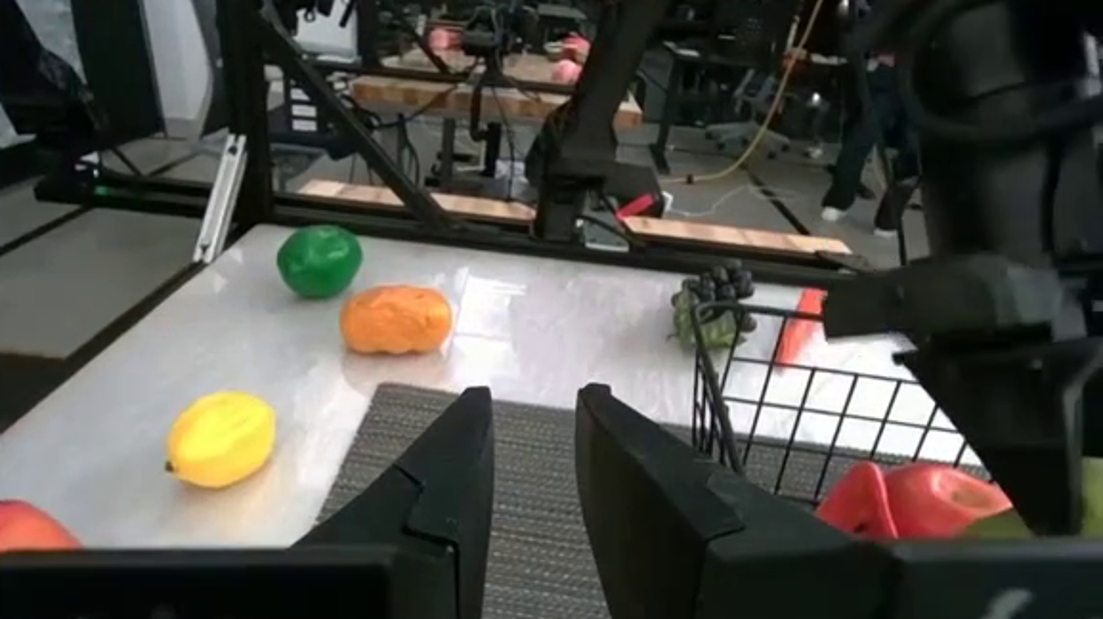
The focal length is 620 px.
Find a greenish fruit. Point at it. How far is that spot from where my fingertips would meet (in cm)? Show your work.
Where the fingertips would meet: at (542, 417), depth ≈ 10.9 cm
Greenish fruit: at (320, 260), depth ≈ 57.0 cm
Ahead = object depth - fingertip depth = 57.0 - 10.9 = 46.1 cm
Right of the fingertips ≈ -16.1 cm
Down from the fingertips ≈ -6.7 cm
Total distance = sqrt(ahead^2 + right^2 + down^2) = sqrt(46.1^2 + (-16.1)^2 + (-6.7)^2) = 49.3 cm
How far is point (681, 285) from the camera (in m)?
0.693
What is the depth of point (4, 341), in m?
2.052
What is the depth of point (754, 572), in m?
0.049
